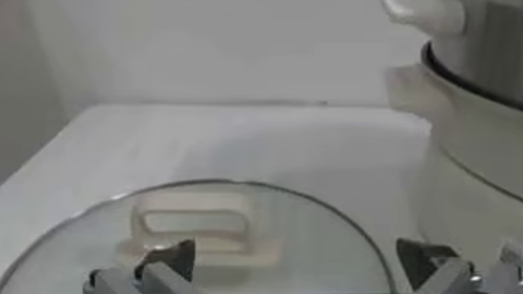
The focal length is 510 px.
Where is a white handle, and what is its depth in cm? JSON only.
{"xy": [425, 8], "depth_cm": 32.5}
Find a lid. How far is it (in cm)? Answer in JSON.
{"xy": [261, 261], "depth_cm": 34.8}
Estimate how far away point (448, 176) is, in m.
0.357
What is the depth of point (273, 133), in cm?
61.9
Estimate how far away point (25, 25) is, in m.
0.695
